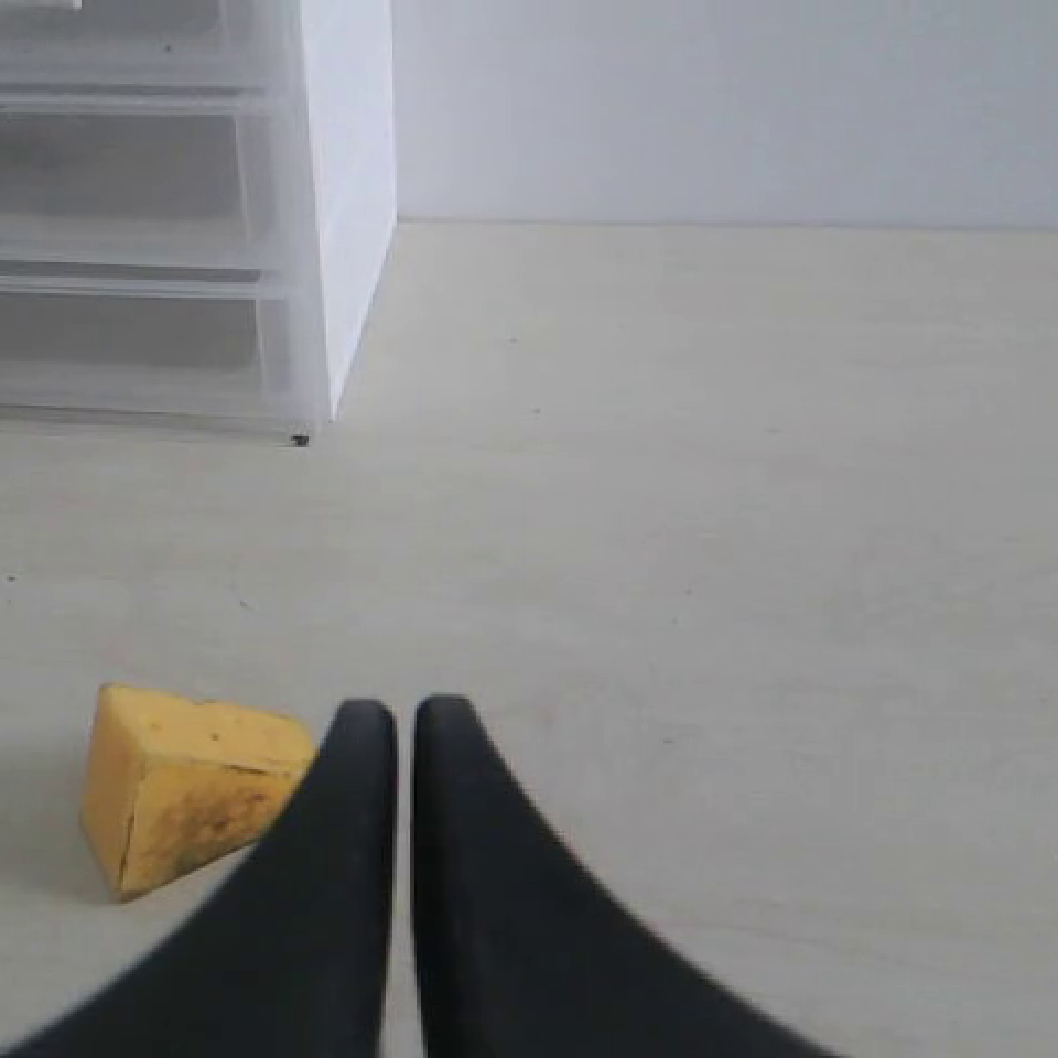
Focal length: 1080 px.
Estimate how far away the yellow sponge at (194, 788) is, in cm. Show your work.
Physical span ≈ 4.7 cm
Edge pixels: (179, 876), (210, 701)
Span in pixels = √((210 - 179)² + (876 - 701)²) = 178 px
Distance from the camera = focal length · physical span / span in pixels = 1080 · 4.7 / 178 = 28.5 cm
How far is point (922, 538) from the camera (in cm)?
41.2
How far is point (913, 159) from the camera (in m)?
0.621
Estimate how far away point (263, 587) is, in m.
0.399
